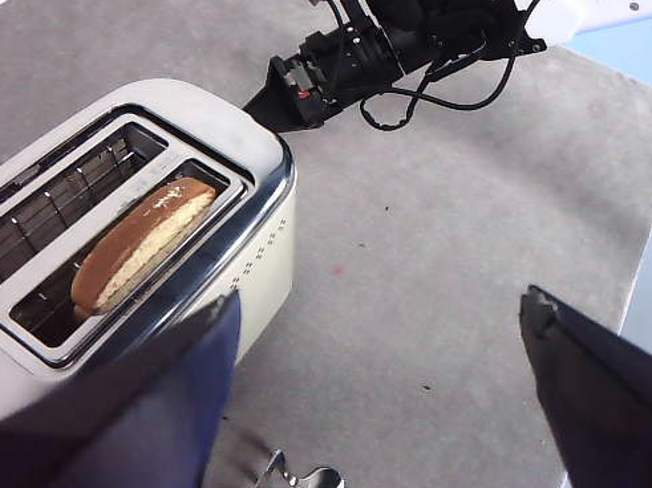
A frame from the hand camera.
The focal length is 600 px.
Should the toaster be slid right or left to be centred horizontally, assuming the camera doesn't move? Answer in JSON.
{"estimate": "right"}
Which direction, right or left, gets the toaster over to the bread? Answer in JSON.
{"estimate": "right"}
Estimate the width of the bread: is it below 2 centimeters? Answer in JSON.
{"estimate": false}
